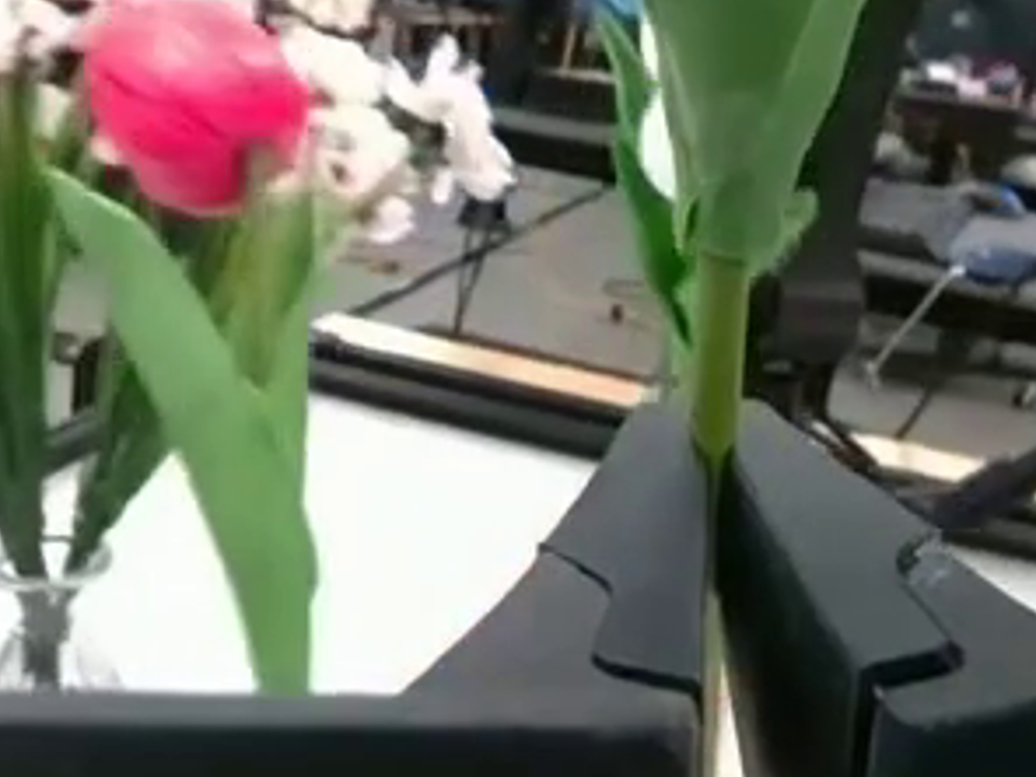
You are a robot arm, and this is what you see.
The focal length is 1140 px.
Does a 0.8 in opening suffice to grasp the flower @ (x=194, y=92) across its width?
Nope.
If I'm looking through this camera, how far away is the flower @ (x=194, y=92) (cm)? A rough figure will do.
20
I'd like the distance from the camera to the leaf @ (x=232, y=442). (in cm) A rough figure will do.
22
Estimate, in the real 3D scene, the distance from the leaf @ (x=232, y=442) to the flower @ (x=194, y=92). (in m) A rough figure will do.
0.07
